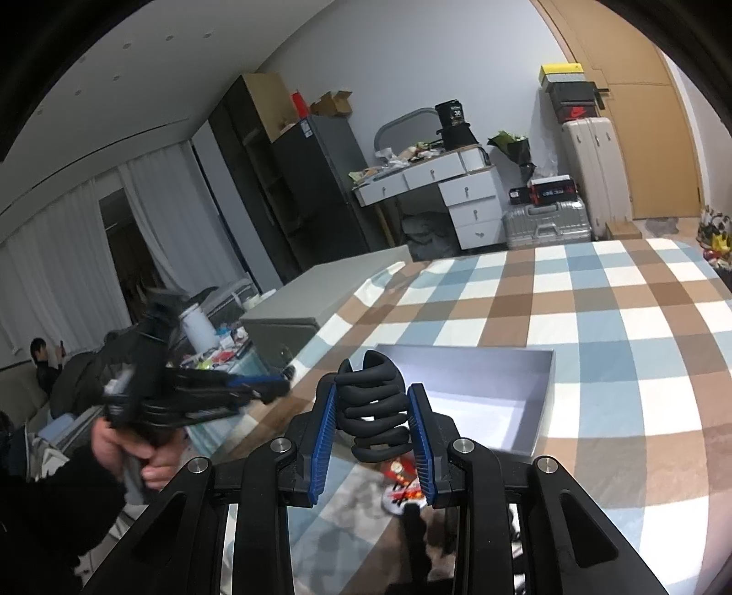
1. How far would I have to move to get from the spot at (441,424) to the spot at (467,97) in a straight line, in m?
2.22
2. Judge whether the spot at (548,227) lies more than 0.7 m away from the camera.
yes
3. If I'm looking through this camera, how far away is the spot at (467,97), in m?
1.47
4. Please report how much more distance separates the camera from the spot at (539,163) than from the spot at (441,424). (Unit: m)
1.43
5. delta depth the spot at (266,255) vs the spot at (522,259), in m?
2.35
6. is the camera less than 4 m away from the spot at (475,226)
yes
7. Please determine how far apart the spot at (475,226) and the spot at (548,227) are. (Unit: m)
0.53
